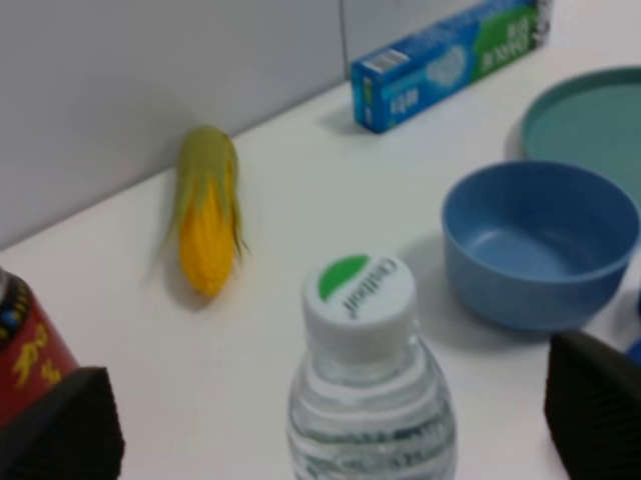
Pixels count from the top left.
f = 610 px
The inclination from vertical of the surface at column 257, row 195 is 90 degrees.
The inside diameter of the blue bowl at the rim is 0.102 meters.
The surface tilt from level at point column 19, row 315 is 70 degrees.
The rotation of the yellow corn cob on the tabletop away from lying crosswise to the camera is 86 degrees.
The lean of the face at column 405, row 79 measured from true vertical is 1 degree.
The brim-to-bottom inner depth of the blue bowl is 0.047 meters.
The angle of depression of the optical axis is 41 degrees.
